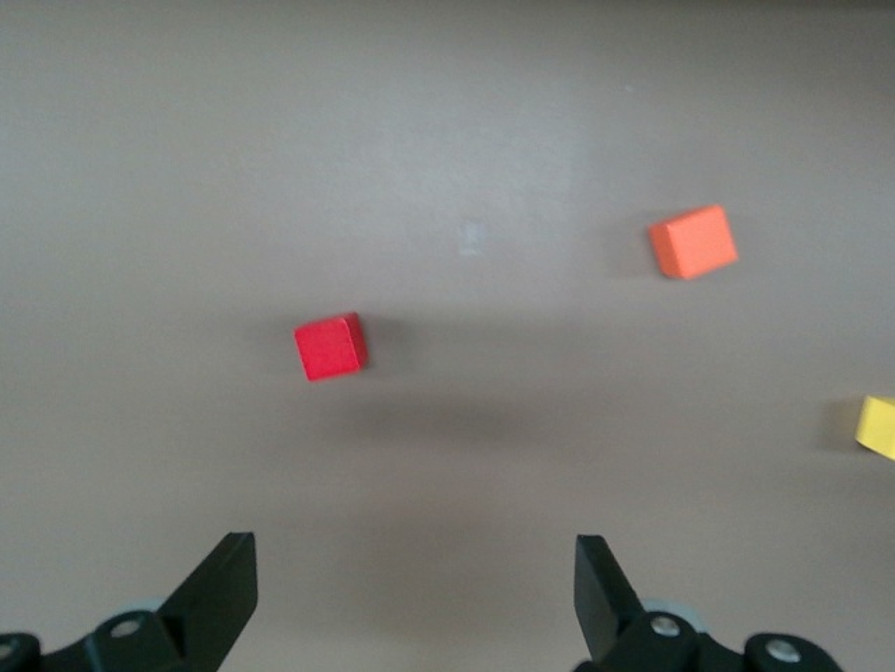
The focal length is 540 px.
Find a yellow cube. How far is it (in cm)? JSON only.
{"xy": [874, 433], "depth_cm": 53.0}
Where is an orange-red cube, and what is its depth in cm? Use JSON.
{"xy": [694, 241], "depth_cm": 46.7}
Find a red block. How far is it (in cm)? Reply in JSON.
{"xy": [330, 343], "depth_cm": 48.4}
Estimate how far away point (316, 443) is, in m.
0.551
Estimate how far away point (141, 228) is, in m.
0.510
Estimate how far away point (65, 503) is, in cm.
56.1
